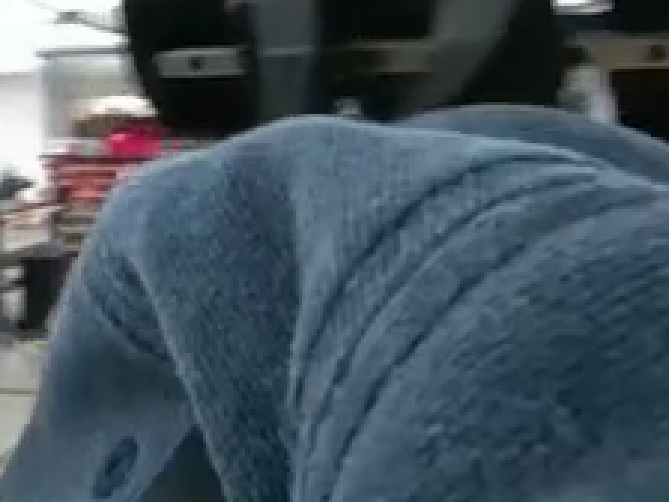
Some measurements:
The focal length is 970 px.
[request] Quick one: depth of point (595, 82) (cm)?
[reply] 29.4 centimeters
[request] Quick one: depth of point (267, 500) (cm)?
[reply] 8.6 centimeters
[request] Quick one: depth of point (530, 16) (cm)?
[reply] 28.3 centimeters
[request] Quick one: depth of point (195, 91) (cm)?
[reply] 32.4 centimeters
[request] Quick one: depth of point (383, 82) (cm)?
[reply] 30.3 centimeters
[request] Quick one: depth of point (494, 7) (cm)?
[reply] 28.3 centimeters
